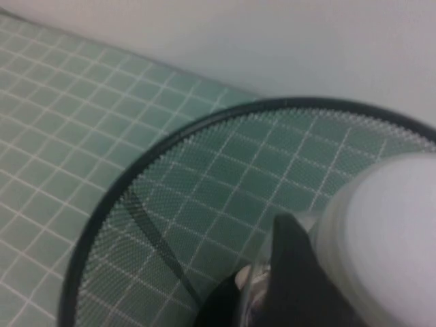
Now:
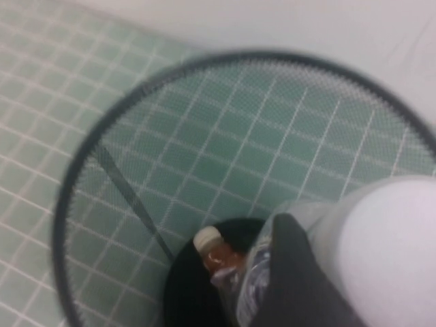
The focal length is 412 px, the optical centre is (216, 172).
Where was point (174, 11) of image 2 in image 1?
[213, 37]
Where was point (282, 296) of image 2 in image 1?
on the gripper
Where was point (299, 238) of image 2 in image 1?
on the gripper
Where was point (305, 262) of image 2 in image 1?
on the gripper
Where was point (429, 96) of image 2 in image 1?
out of view
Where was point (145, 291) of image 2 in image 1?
out of view
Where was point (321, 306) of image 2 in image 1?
on the gripper
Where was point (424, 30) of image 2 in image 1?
out of view
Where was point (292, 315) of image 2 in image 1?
on the gripper
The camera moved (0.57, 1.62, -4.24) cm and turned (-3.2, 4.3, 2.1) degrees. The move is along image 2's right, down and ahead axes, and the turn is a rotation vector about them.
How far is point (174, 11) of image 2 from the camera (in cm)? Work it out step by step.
In image 1: (213, 37)
Lens distortion: small
With the camera's turn undone = (213, 37) rotated by (3.2, -4.3, -2.1) degrees = (176, 11)
Parallax in x = 176 - 174 = 2 px, too small to triangulate
Estimated depth ≈ 55.9 cm
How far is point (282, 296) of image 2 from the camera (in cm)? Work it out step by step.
In image 1: it moves with the camera, so can't triangulate
Estimated depth ≈ 7.8 cm
